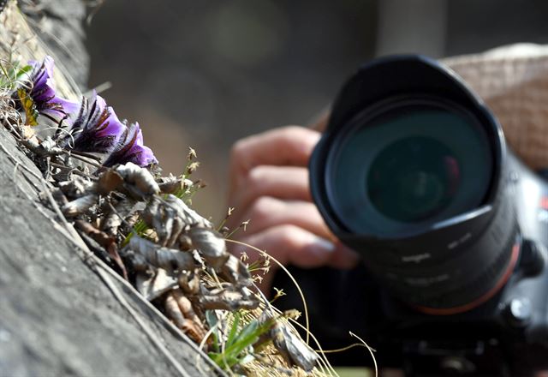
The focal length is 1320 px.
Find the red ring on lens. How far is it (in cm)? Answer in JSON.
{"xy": [482, 297], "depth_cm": 60.6}
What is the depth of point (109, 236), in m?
0.382
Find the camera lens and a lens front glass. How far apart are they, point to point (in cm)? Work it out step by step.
Camera lens: pixel (418, 184), depth ≈ 61.3 cm
Lens front glass: pixel (408, 167), depth ≈ 62.0 cm
Offset in the image plane ≈ 0.9 cm
Depth offset = 62.0 - 61.3 = 0.7 cm
Distance = √(offset in the image plane² + depth offset²) = √(0.9² + 0.7²) = 1.1 cm
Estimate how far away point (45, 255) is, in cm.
36.2
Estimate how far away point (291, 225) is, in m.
0.663
